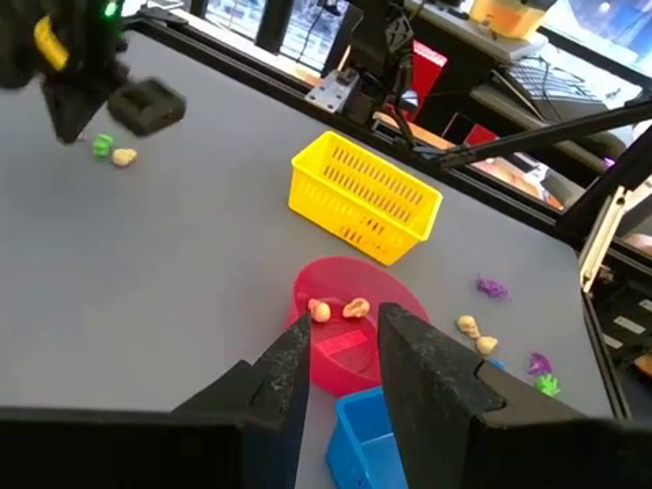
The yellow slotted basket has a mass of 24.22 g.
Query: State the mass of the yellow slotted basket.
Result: The yellow slotted basket has a mass of 24.22 g.
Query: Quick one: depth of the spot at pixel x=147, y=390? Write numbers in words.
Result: Two hundred seventy millimetres
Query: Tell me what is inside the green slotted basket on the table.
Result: The slotted basket is yellow, not green, and no objects can be seen inside it.
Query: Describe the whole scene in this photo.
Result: A dark two-fingered gripper reaches over a grey tabletop that holds several containers and a scattering of small purple, green and pale tan objects. Another robot gripper is at the upper left, and a dark frame runs along the table's far edge. Beyond it are a keyboard and other cluttered equipment.
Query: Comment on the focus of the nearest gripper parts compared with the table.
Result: Nearest parts slightly blurry, table fairly clear.
